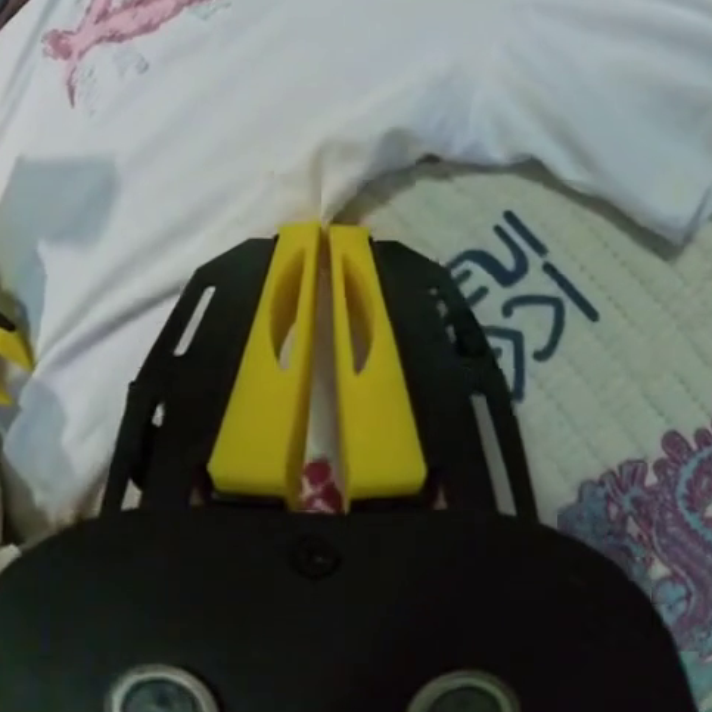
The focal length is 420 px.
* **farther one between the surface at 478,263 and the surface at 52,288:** The surface at 52,288.
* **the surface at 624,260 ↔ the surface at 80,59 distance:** 651 millimetres.
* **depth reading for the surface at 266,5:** 290 millimetres.
